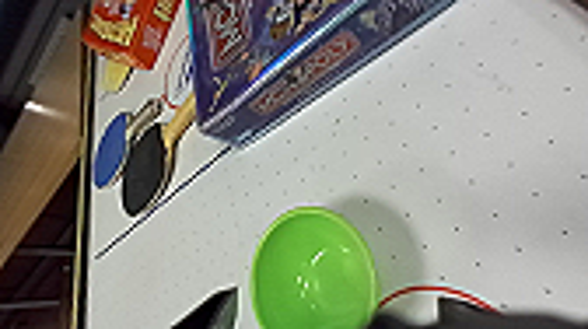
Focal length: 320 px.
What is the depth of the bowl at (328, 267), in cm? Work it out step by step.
Physical size ≈ 10.0 cm
Endpoints: (253, 267), (372, 267)
Size in the image = 372 - 253 = 119 px
Distance = focal length * physical size / size in the image = 320 * 10.0 / 119 = 26.9 cm
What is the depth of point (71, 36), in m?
1.25
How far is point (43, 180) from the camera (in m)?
1.05
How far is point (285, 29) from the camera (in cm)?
30.1
